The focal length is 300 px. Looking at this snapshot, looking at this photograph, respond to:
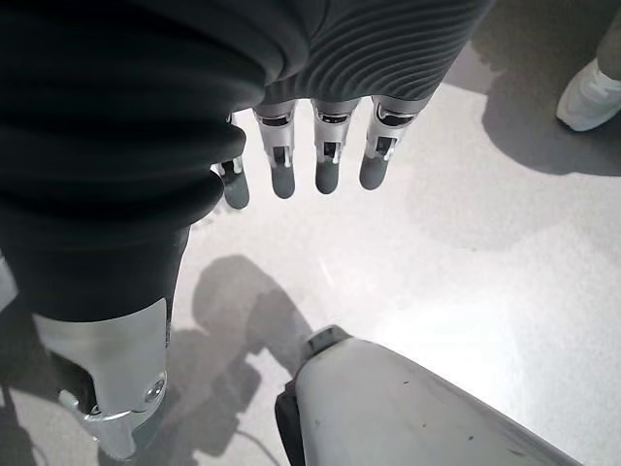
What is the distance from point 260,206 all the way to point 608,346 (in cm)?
52.6

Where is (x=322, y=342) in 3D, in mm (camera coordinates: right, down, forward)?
(25, 154, 436)

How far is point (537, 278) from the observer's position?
42.2cm

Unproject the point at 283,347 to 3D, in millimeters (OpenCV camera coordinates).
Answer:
(-32, 162, 439)

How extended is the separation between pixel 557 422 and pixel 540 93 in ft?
1.568

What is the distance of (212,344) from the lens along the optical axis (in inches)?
17.58

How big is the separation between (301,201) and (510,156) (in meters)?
0.327

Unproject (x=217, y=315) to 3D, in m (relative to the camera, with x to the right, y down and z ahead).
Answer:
(-0.133, 0.118, 0.451)

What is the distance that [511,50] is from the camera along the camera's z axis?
476mm

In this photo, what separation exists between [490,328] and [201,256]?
436 millimetres

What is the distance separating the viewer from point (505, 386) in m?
0.403

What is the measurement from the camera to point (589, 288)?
41.2cm

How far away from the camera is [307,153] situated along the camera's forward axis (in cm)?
47.4

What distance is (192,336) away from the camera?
45.0 centimetres

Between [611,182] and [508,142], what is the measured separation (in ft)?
0.514

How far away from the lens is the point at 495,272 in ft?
1.405

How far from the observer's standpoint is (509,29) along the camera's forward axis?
482 millimetres

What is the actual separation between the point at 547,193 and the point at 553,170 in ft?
0.126
